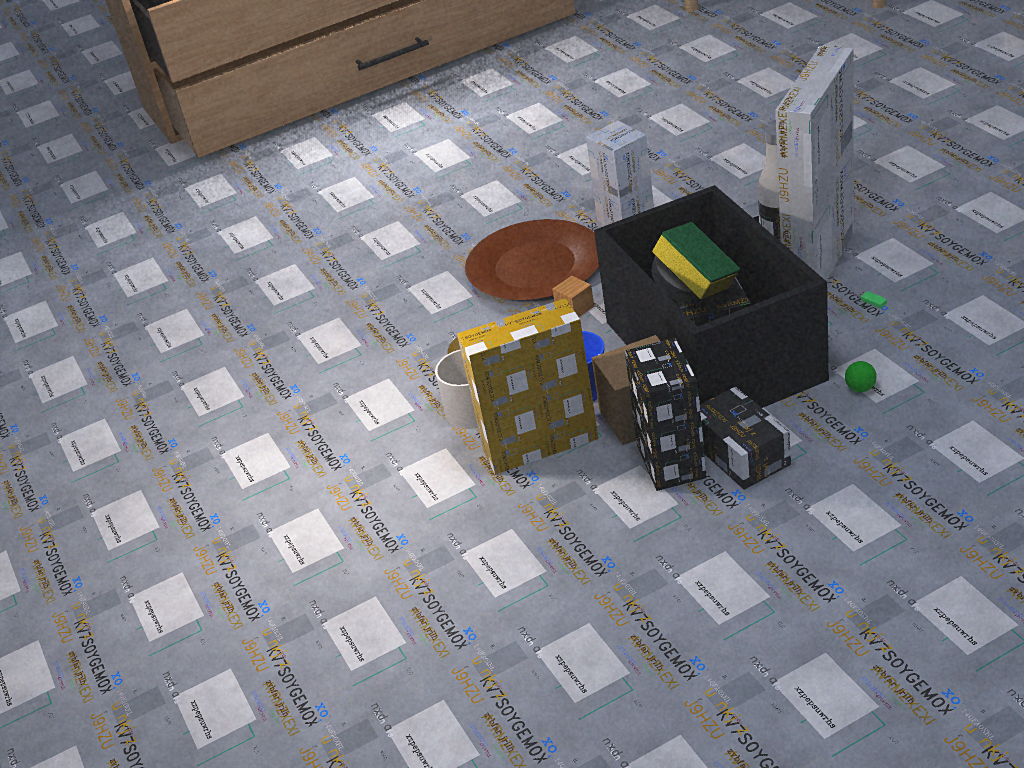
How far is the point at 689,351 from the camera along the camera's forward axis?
6.157ft

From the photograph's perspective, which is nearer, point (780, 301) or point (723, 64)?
point (780, 301)

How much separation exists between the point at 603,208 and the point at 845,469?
2.147ft

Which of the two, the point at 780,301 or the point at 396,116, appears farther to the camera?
the point at 396,116

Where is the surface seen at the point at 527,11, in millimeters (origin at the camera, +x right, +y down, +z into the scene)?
(32, -771, 2939)

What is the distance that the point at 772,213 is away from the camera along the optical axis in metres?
2.143

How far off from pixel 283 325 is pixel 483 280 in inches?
13.05

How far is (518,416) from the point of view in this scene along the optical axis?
1.895m

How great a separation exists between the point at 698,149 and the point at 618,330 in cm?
54.5

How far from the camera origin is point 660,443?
1819 millimetres

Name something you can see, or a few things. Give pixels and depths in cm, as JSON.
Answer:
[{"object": "box", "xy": [619, 172], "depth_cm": 220.1}]

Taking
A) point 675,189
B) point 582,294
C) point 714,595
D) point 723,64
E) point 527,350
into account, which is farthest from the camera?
point 723,64

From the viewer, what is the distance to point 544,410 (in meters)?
1.904

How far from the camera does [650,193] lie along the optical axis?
7.421 ft

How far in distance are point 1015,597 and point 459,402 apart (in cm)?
77.7

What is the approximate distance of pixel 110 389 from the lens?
223.3 cm

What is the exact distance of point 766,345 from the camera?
1901 mm

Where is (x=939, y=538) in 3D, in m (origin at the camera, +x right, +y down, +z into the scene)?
(0.521, 0.188, 1.730)
